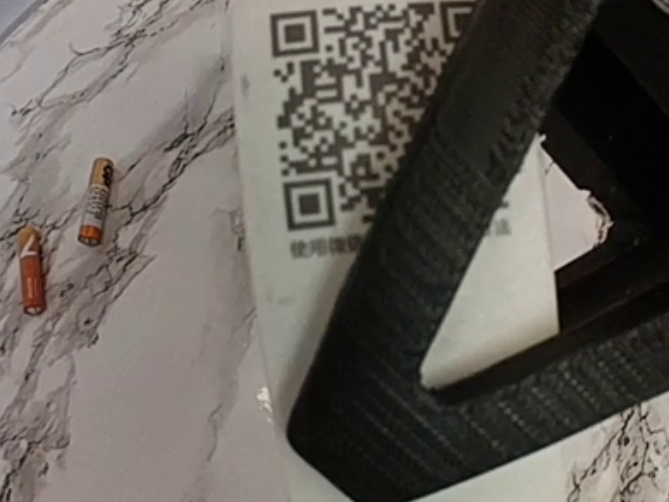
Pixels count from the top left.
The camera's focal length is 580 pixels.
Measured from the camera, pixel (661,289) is 60mm away.
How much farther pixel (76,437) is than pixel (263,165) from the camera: 155mm.
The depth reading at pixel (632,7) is 52mm.
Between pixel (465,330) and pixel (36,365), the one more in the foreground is pixel (465,330).
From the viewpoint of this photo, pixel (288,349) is 64mm away.
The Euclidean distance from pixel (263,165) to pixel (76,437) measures 204mm.
